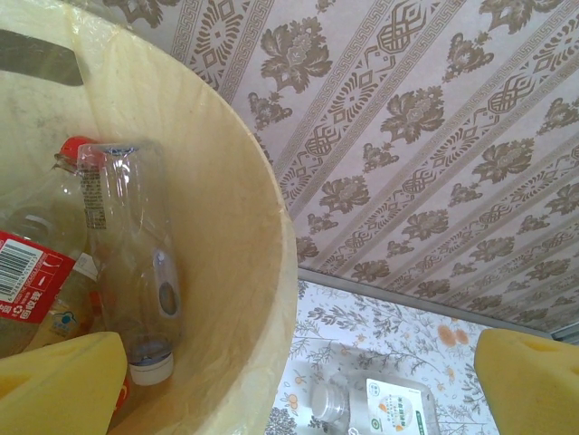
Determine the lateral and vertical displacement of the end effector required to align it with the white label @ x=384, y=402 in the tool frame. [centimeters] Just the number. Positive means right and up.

(11, -32)

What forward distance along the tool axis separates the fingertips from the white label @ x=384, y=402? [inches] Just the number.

9

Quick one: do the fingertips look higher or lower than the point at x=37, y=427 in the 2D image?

higher

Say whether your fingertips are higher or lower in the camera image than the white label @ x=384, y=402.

higher

